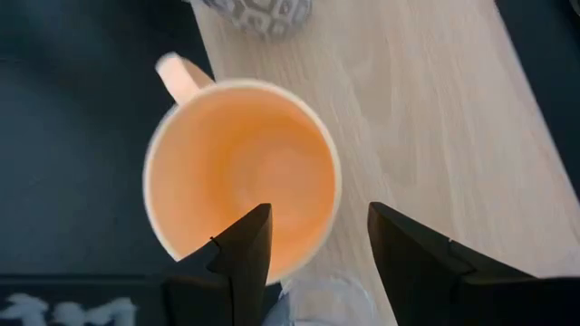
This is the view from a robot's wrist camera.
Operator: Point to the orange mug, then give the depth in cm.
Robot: (x=241, y=177), 18.4cm
